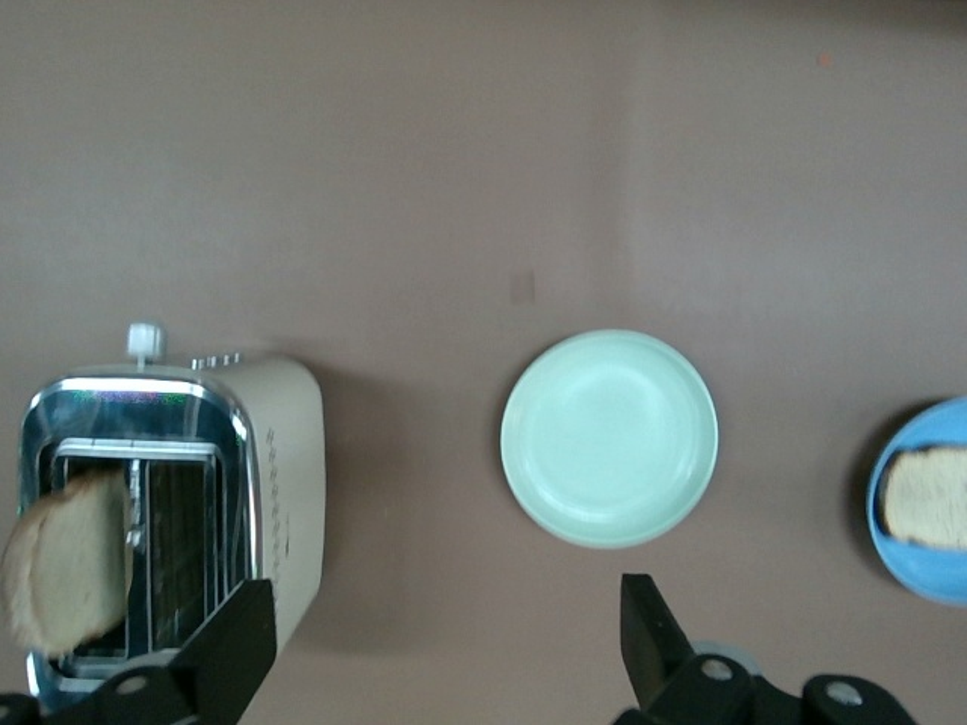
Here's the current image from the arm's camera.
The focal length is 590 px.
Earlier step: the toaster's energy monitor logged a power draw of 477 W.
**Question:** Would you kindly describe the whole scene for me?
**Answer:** A cream and chrome toaster sits on the left of a plain brownish-grey surface, with a slice of bread sticking out of one slot. A pale green plate lies empty near the middle, and a blue plate holding a slice of bread is partly in view on the right. Black gripper parts reach in along the bottom edge.

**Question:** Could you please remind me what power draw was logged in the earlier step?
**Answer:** 477 W

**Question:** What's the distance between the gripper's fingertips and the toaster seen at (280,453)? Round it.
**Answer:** 29 centimetres

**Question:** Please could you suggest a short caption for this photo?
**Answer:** Toaster, bread and two plates

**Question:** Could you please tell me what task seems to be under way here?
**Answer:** A robot or hand-held gripper seems to be handling slices of bread around a toaster, perhaps to make toast.

